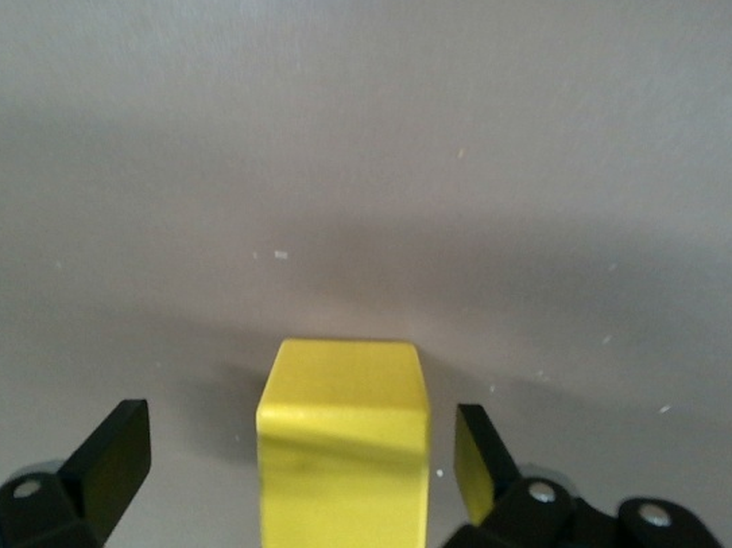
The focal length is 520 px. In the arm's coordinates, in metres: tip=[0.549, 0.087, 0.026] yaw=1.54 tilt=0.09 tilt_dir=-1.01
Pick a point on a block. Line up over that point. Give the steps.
Block: pixel (343, 409)
Where the gripper would land: (307, 416)
Offset right in the picture ≈ 0.013 m
Offset up in the picture ≈ 0.010 m
Picture right, in the arm's axes = (cos(yaw), sin(yaw)) = (cos(1.54), sin(1.54)) = (0.031, 1.000)
Picture up, in the arm's axes = (-sin(yaw), cos(yaw)) = (-1.000, 0.031)
Move = offset right × picture right + offset up × picture up = 0.013 × (0.031, 1.000) + 0.010 × (-1.000, 0.031) = (-0.010, 0.013) m
Goal = tip + move = (0.549, 0.087) + (-0.010, 0.013) = (0.539, 0.100) m
Distance to move = √((-0.010)² + 0.013²) = 0.016 m
Lined up to begin with (within 0.02 m)? 0.016 < 0.02, so yes
